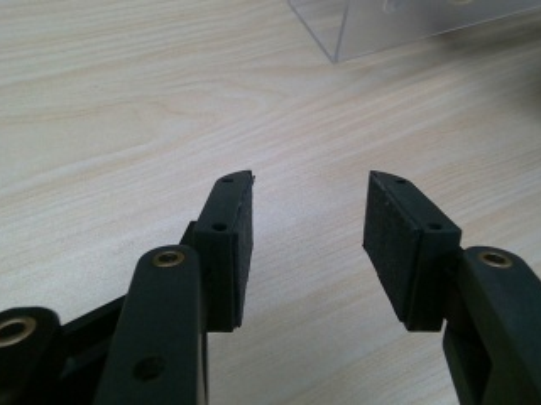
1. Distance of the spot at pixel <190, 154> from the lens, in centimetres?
17.6 centimetres
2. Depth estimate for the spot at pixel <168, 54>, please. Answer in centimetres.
20.6 centimetres
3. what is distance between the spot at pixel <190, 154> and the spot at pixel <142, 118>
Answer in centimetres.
3.3 centimetres
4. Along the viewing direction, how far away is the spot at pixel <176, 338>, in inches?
2.2 inches
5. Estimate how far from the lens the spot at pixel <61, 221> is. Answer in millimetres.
157 millimetres
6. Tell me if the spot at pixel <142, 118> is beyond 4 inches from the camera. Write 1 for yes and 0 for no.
1
